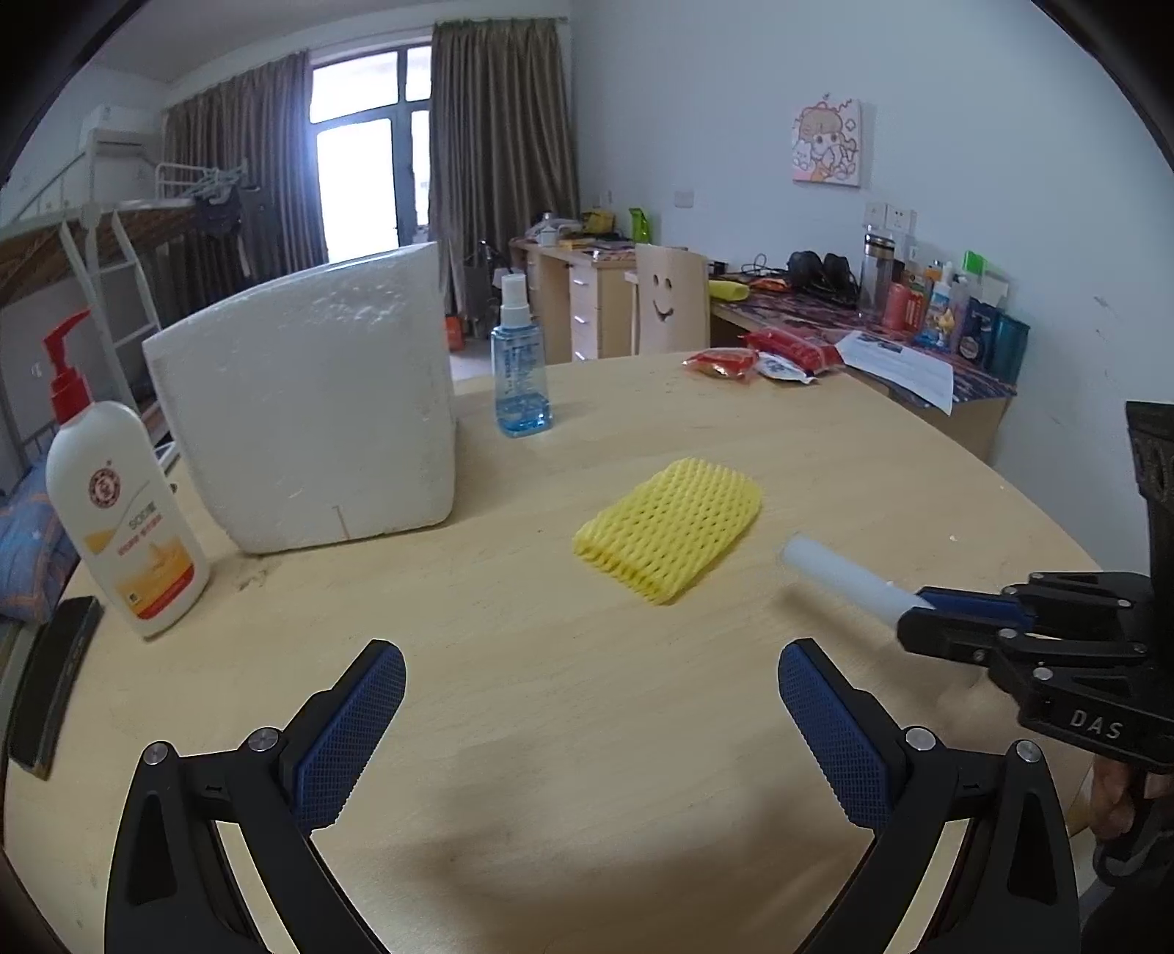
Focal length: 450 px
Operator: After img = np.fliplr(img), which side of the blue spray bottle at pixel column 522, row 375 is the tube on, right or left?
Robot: Left.
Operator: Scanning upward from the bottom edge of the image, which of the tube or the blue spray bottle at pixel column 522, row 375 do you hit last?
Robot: The blue spray bottle.
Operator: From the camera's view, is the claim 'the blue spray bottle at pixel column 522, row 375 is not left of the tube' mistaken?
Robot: Yes.
